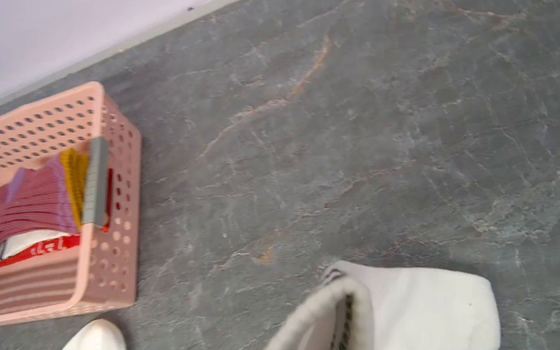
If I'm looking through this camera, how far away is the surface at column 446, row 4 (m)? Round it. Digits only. 0.37
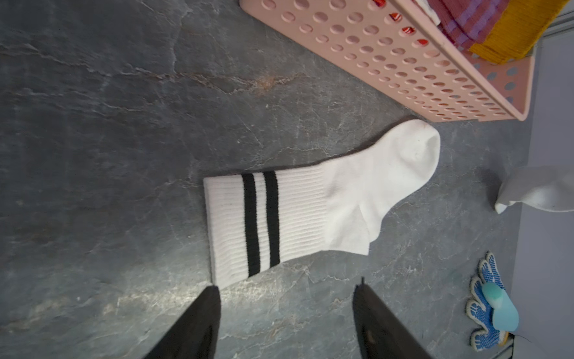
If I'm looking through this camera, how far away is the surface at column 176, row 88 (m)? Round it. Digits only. 0.13
